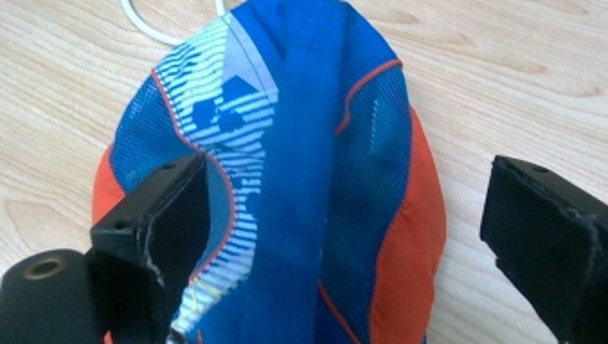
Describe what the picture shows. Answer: A blue fabric item with orange-red sides, mesh panels and a pale striped pattern lies on a light wood-grain surface between two black gripper fingers, with part of a white cord or loop at the top.
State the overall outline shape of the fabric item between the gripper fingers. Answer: Roughly oval
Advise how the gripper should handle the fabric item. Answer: Close the fingers gently around its sides and lift slowly, since the soft fabric may fold or shift.
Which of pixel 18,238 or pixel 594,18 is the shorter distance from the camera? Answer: pixel 18,238
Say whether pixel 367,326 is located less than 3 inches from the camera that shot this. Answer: no
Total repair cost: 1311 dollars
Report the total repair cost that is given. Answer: The total repair cost is 1311 dollars.
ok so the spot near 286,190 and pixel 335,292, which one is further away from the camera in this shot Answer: pixel 335,292
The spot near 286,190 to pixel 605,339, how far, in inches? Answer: 3.2
